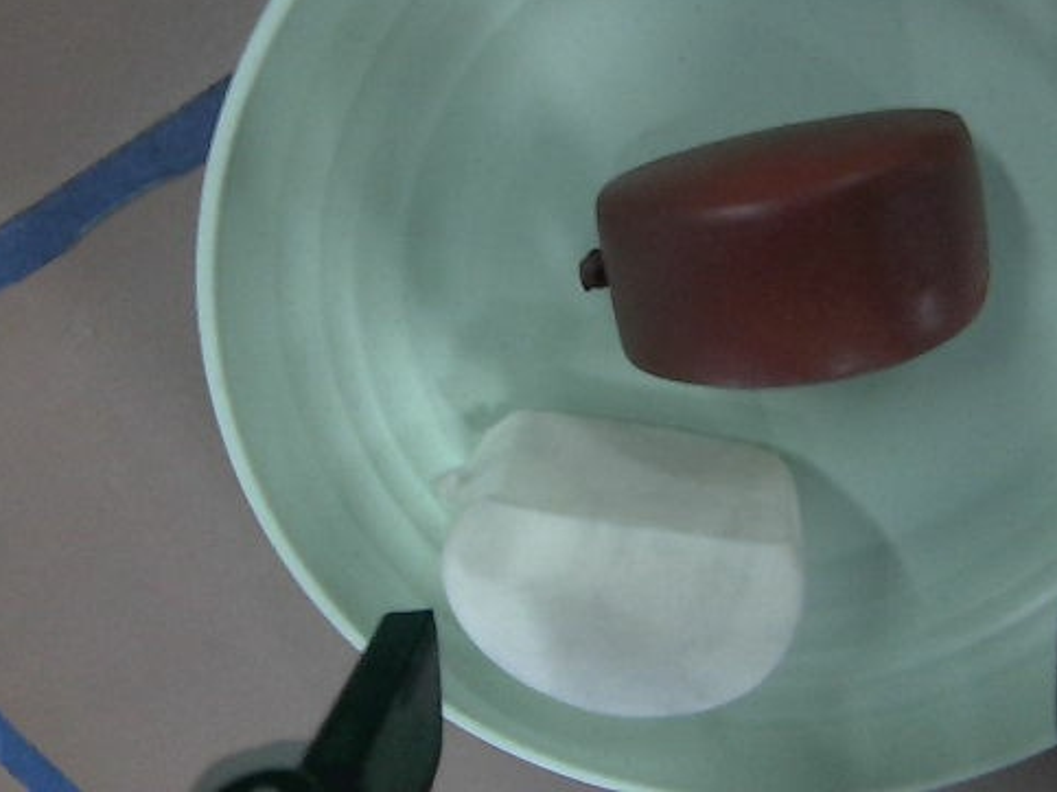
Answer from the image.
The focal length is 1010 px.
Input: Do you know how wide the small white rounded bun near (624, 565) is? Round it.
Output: Looks like 6 centimetres.
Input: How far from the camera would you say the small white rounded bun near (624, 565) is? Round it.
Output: I'd estimate 17 centimetres.
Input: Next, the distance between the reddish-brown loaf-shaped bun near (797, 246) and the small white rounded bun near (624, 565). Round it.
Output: Around 6 centimetres, point to point.
